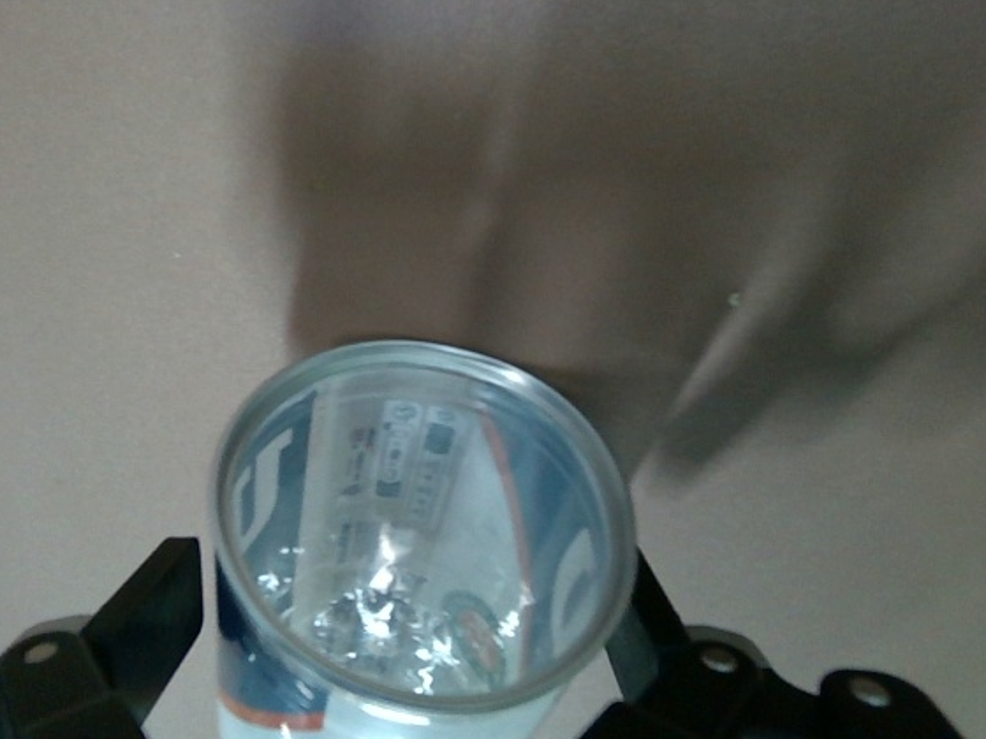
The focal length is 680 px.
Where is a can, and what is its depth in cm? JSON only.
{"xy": [423, 511], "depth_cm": 15.4}
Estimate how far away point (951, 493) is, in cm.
13.9
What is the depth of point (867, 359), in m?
0.13
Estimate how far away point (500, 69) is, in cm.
11.1
